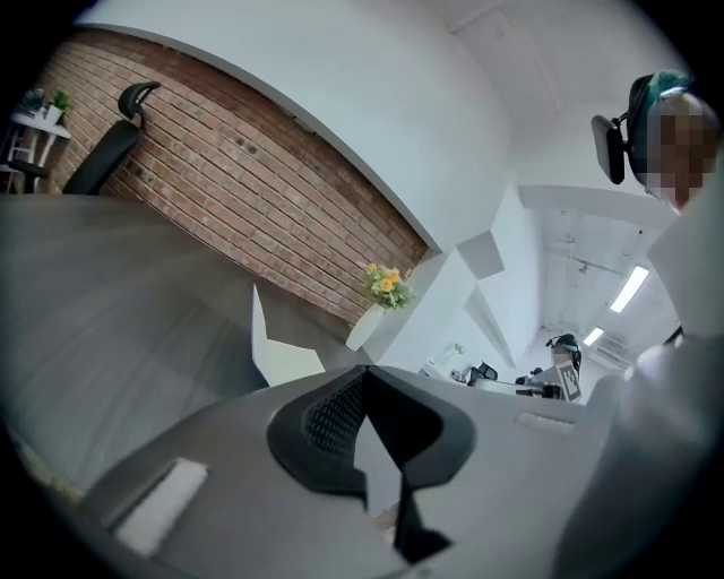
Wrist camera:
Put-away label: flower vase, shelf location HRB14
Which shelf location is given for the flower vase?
HRB14
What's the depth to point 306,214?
70.6 centimetres
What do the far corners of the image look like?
Dark and blacked out
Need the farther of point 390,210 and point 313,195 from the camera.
point 390,210
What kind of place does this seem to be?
An indoor office-like room
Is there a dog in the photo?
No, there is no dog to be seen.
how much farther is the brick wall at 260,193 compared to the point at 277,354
24.8 centimetres
